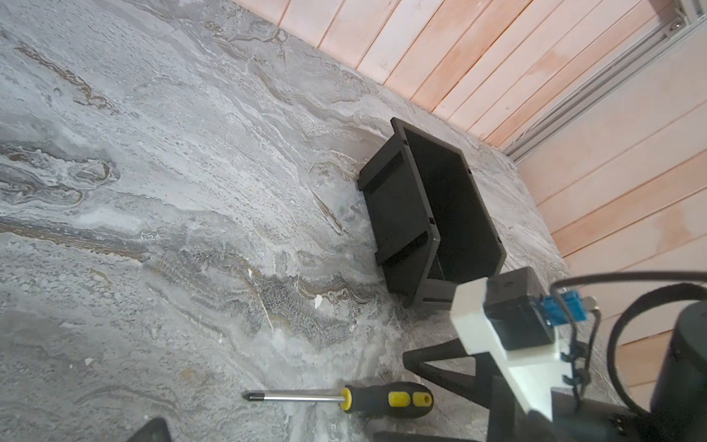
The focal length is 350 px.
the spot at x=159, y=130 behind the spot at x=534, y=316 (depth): 10.7 centimetres
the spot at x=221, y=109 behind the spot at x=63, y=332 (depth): 15.1 centimetres
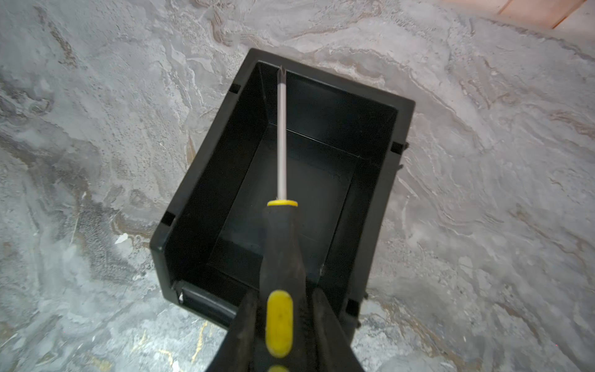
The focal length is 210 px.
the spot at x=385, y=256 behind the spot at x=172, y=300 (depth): 3.7 centimetres
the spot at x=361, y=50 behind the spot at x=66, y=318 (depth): 5.9 centimetres
